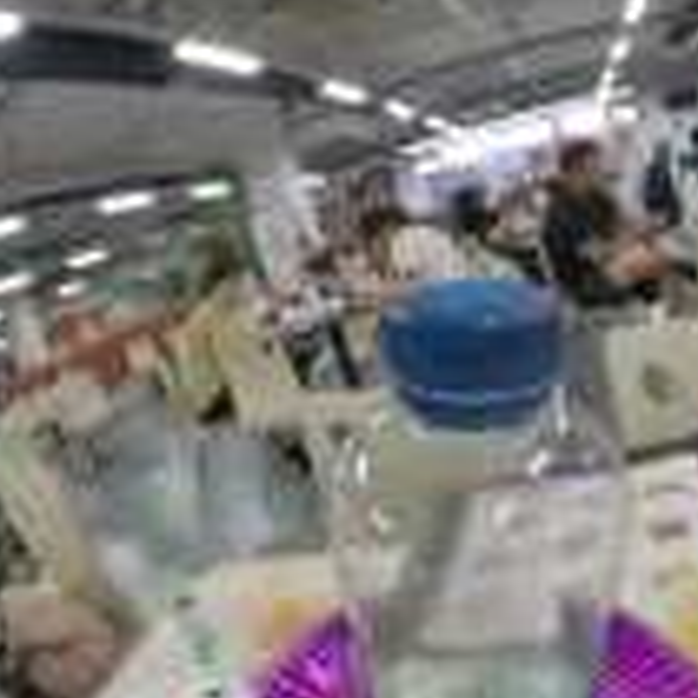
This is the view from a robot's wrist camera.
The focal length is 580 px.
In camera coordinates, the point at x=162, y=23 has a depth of 4.33 m.
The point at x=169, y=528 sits 3.22 m from the camera.
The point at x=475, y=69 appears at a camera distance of 6.60 m.
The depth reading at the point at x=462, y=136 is 6.91 m.
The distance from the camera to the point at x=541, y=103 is 6.62 m.
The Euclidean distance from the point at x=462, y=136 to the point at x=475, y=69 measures 0.89 m.
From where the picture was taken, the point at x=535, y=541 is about 0.08 m away.
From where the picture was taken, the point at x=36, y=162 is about 5.65 m away.
